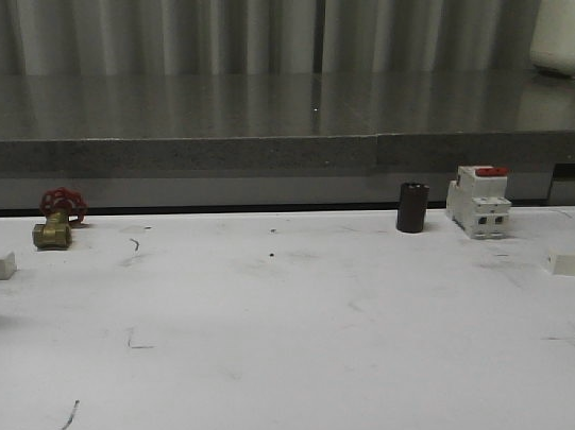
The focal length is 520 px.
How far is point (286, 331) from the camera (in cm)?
42.0
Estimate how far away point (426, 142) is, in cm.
62.1
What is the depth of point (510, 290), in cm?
47.5
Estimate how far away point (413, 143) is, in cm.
62.1
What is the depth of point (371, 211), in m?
0.666
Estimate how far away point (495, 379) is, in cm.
36.1
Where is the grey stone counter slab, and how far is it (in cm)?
(300, 123), 124.2 cm
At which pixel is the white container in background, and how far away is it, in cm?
(556, 40), 101.6 cm
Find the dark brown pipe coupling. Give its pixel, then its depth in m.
(413, 196), 0.574 m
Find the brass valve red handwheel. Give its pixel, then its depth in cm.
(63, 208), 59.8 cm
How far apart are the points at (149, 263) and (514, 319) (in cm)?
33.9
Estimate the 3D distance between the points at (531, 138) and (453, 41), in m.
0.763
